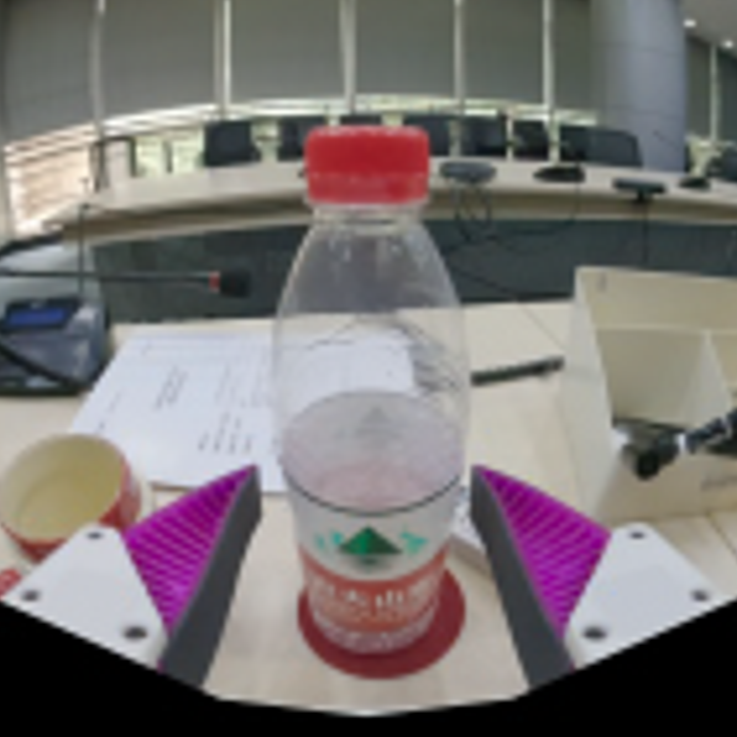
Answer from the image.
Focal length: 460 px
Q: Find the distance between the round red coaster located at (x=384, y=666) and the camera. Give it in centimetres. Round it. Tell me briefly.
A: The round red coaster located at (x=384, y=666) sits about 19 cm away.
Q: What's the z-distance of the light table located at (x=520, y=410) from the camera, in centimetres? Round it. Tell me briefly.
A: Estimated at 38 cm.
Q: The paper cup located at (x=60, y=504) is less than 30 cm from camera, true?
A: Yep
Q: Of the surface at (x=467, y=148) and the surface at (x=567, y=462), is the latter farther from the camera?
A: Nope
Q: how far is the round red coaster located at (x=384, y=666) from the paper cup located at (x=60, y=504) in real life
Give it in centimetres. Round it. Tell me briefly.
A: Roughly 17 cm in a straight line.
Q: Please estimate how far the light table located at (x=520, y=410) lies from the surface at (x=54, y=143). Give it in centimetres. Round it. Tell me briefly.
A: Around 529 cm.
